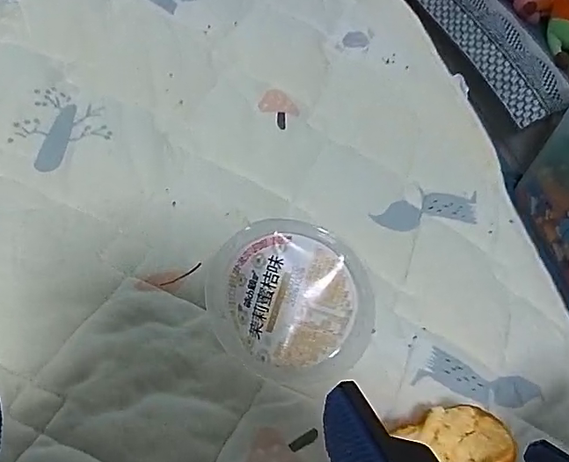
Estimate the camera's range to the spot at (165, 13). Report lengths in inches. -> approximately 12.8 inches
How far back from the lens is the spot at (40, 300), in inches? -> approximately 7.9 inches
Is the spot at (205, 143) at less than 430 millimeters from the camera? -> yep
